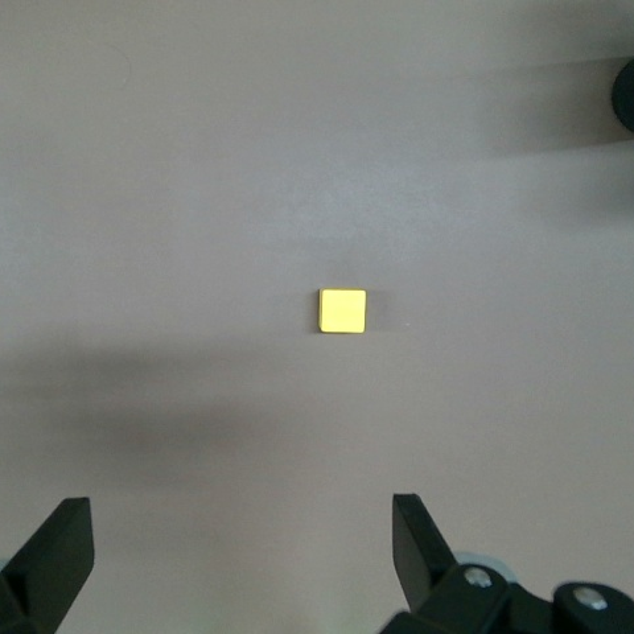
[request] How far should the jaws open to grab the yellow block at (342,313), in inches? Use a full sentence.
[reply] The estimated width of the yellow block at (342,313) is 2.4 inches.
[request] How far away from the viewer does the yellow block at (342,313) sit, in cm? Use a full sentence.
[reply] Along the camera's viewing axis, the yellow block at (342,313) is 61.5 centimeters out.
